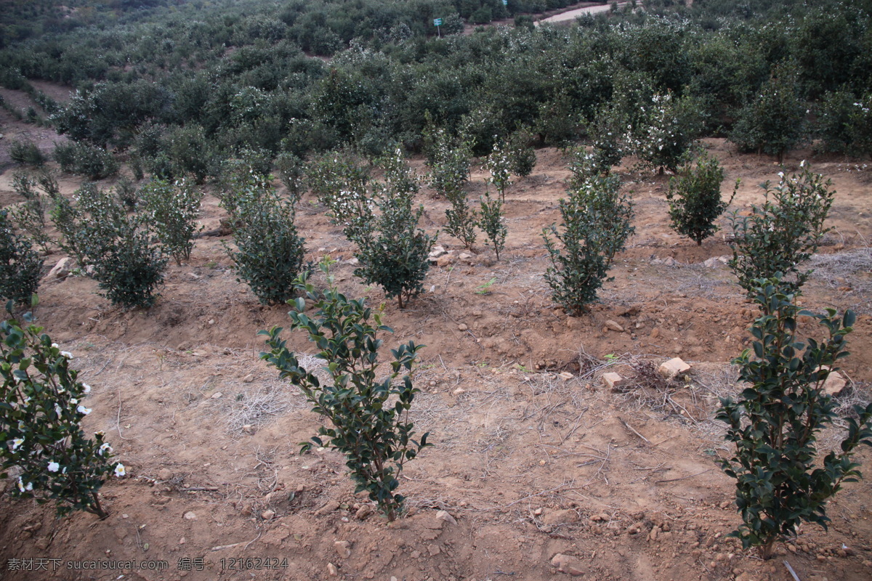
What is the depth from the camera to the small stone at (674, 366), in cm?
392.6
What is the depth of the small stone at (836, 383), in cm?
361.7
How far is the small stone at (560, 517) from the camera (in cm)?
271.9
